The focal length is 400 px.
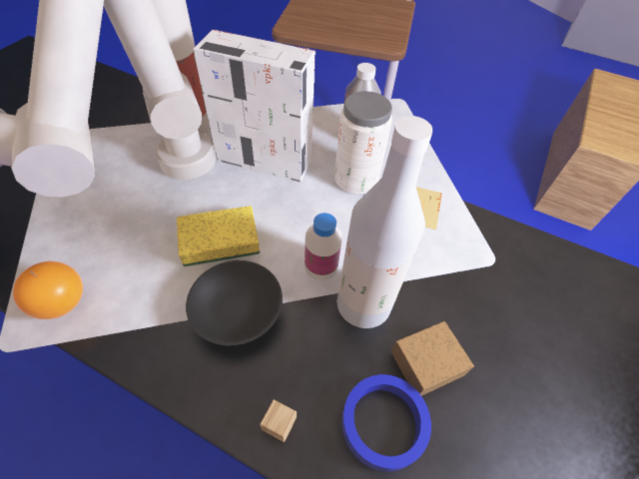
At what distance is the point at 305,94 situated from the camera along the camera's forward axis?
576mm

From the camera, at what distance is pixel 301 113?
584 millimetres

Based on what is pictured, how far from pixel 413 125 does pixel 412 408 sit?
331 mm

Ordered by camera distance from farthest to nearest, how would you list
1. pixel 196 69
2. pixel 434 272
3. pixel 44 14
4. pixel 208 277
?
1. pixel 196 69
2. pixel 434 272
3. pixel 208 277
4. pixel 44 14

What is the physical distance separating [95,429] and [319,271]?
0.825 meters

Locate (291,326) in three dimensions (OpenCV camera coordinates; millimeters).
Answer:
(-38, 117, 539)

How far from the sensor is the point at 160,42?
1.728 feet

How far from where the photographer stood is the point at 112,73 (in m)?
0.870

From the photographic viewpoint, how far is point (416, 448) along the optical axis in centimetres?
43.5

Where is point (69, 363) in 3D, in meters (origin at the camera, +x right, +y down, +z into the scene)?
(-0.679, 0.337, 1.091)

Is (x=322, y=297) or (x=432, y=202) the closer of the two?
(x=322, y=297)

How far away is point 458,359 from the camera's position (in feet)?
1.588

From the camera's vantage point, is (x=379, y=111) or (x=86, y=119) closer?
(x=86, y=119)

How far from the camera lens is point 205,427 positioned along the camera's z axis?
1.511 feet

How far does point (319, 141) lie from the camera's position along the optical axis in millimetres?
766

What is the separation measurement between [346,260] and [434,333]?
0.153 m

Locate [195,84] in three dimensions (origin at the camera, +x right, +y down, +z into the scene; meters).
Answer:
(-0.210, -0.262, 0.679)

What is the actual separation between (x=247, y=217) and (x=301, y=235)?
8.8 cm

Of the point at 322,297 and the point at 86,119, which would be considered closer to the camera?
the point at 86,119

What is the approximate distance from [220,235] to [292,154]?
179 millimetres

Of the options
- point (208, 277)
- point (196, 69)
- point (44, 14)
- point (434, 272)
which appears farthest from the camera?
point (196, 69)

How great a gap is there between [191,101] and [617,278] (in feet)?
2.262

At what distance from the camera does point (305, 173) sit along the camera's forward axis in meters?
0.711
